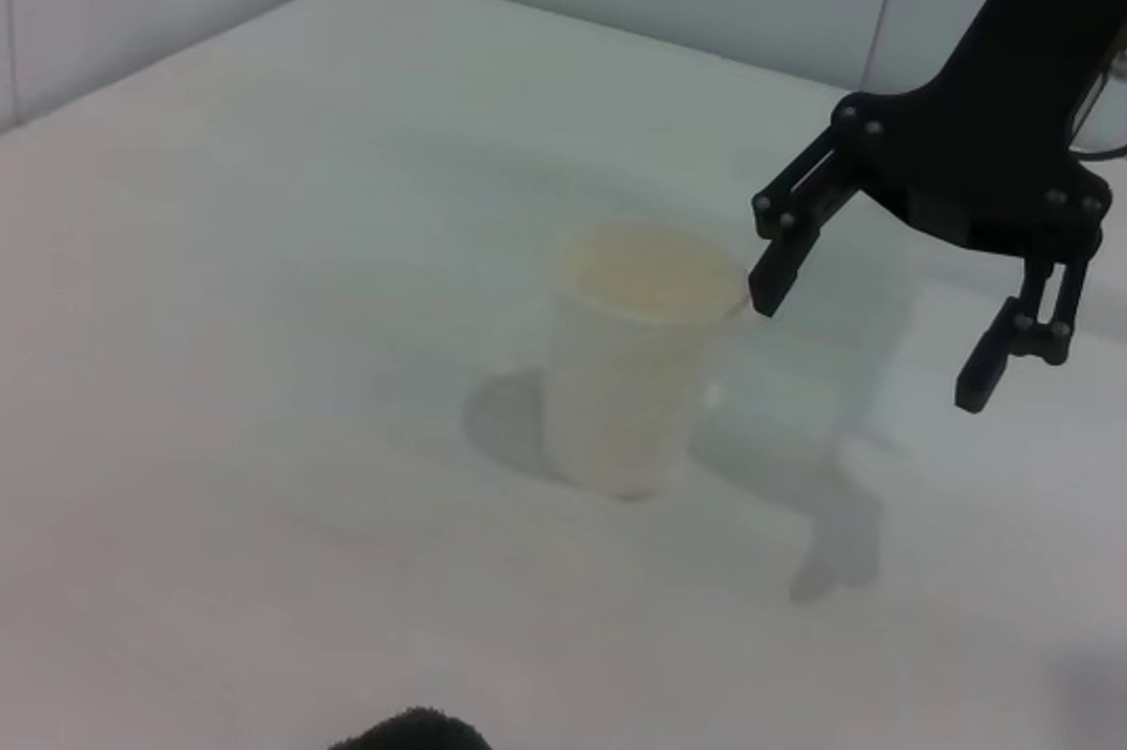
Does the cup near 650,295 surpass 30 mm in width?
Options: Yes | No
Yes
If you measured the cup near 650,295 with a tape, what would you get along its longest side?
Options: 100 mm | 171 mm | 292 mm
100 mm
